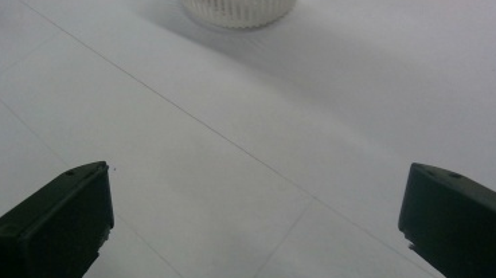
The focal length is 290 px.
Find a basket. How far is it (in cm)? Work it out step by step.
Location: (239, 10)
Opposite edges: (188, 12), (288, 12)
Size in pixels = 288 − 188 = 100 px
True size ≈ 9.5 cm
Depth = focal length × true size ÷ size in pixels = 290 × 9.5 ÷ 100 = 27.6 cm
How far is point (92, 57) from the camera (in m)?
0.281
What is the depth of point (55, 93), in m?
0.262
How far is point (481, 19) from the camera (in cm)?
25.0
